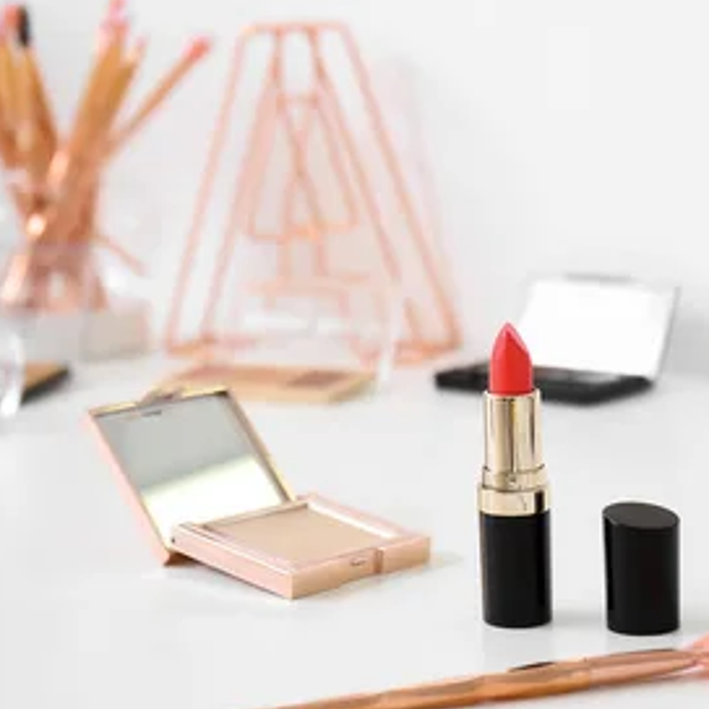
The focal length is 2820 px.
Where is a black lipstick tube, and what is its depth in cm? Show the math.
Position in the image: (514, 514)
Edges: (512, 397), (517, 626)
Span in pixels = √((517 - 512)² + (626 - 397)²) = 229 px
True span ≈ 6.1 cm
Distance from the camera = focal length · true span / span in pixels = 2820 · 6.1 / 229 = 75.1 cm
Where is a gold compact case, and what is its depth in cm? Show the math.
Position in the image: (238, 499)
Edges: (89, 415), (402, 569)
Span in pixels = √((402 - 89)² + (569 - 415)²) = 349 px
True span ≈ 10.3 cm
Distance from the camera = focal length · true span / span in pixels = 2820 · 10.3 / 349 = 83.2 cm
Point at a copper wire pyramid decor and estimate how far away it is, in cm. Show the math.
Position in the image: (308, 207)
Edges: (272, 24), (363, 361)
Span in pixels = √((363 - 272)² + (361 - 24)²) = 349 px
True span ≈ 14.2 cm
Distance from the camera = focal length · true span / span in pixels = 2820 · 14.2 / 349 = 114.7 cm
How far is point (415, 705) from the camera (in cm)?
70.1
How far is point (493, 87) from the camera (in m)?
1.105
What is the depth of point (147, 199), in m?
1.168
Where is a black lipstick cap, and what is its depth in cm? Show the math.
Position in the image: (642, 569)
Edges: (639, 504), (645, 634)
Span in pixels = √((645 - 639)² + (634 - 504)²) = 130 px
True span ≈ 3.5 cm
Distance from the camera = focal length · true span / span in pixels = 2820 · 3.5 / 130 = 75.9 cm
